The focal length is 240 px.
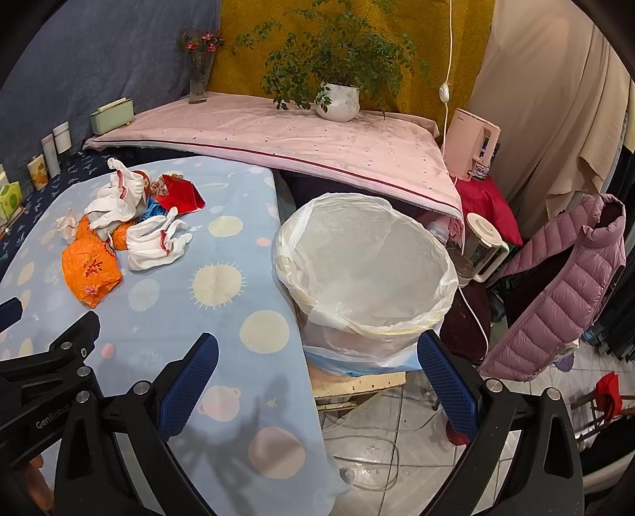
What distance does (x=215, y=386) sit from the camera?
191 mm

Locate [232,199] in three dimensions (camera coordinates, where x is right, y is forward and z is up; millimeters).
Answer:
(-147, 388, 115)

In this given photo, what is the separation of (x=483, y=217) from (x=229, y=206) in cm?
78.7

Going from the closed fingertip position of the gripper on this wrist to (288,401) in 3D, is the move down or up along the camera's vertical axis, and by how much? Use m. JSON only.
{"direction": "down", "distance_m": 0.082}

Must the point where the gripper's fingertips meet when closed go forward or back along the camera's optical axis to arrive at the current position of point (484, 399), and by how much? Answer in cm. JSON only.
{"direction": "back", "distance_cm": 7.0}

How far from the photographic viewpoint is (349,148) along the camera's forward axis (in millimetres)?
551

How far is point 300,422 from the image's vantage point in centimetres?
18.3

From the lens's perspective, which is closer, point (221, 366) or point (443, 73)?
point (221, 366)

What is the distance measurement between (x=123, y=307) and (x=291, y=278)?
212mm

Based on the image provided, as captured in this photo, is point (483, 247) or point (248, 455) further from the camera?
point (483, 247)

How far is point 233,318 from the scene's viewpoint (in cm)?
24.2

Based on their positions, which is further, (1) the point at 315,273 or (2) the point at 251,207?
(1) the point at 315,273

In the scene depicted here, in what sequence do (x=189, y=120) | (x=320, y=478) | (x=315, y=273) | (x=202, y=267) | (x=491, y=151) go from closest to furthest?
(x=320, y=478), (x=202, y=267), (x=315, y=273), (x=491, y=151), (x=189, y=120)

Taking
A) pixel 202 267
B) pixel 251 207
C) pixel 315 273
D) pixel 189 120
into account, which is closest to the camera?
pixel 202 267

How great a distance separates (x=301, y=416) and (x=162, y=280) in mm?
222

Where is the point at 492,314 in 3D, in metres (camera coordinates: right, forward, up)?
(0.837, 0.958, -0.227)

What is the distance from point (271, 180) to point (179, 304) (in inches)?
12.59

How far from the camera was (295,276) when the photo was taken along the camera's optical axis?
10.70 inches

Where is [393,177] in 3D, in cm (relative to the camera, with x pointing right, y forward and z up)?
(14.9, 45.3, 17.8)

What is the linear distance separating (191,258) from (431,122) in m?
0.998

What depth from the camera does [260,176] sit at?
461mm

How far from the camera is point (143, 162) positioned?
71.6 centimetres

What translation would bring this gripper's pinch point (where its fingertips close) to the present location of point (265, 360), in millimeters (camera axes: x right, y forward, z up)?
(-52, 87, -51)

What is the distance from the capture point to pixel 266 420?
0.587 feet

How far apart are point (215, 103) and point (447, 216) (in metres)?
1.057

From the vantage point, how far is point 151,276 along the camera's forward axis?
0.258 m

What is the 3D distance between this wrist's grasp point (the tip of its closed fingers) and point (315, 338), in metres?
0.148
